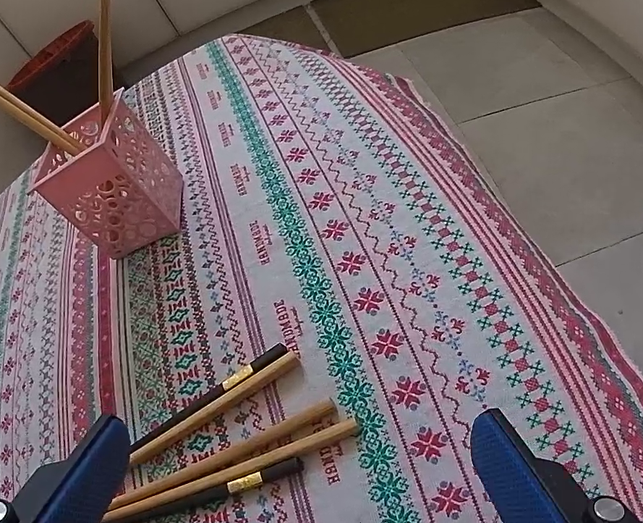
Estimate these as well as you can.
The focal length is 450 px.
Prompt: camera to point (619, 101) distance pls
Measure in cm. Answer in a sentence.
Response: It's about 59.8 cm away.

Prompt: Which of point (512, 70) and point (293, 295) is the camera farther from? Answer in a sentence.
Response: Point (512, 70) is further away.

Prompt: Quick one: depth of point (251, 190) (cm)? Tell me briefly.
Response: Close to 33.1 cm.

